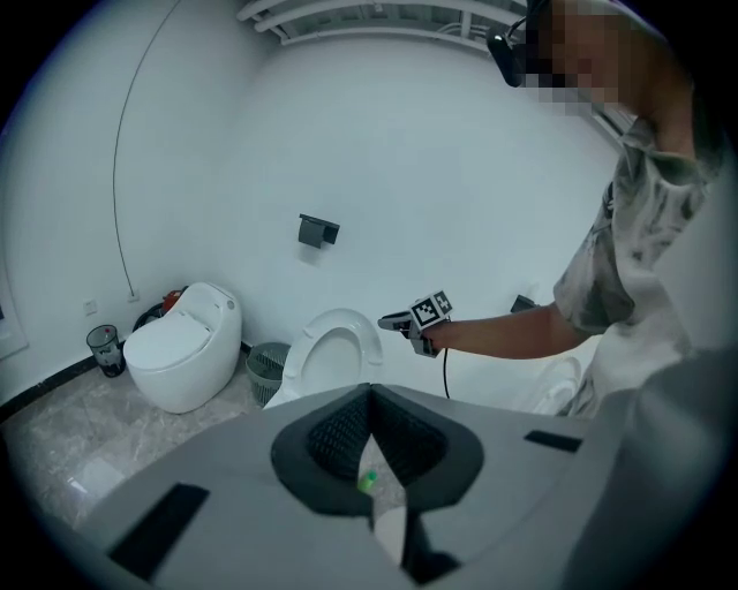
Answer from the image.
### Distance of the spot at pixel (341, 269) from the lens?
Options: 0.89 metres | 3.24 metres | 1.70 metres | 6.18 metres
0.89 metres

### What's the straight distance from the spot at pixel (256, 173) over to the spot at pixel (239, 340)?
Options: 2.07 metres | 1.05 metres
1.05 metres

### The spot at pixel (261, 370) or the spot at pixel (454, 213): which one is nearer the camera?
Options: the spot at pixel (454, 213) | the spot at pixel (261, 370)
the spot at pixel (454, 213)

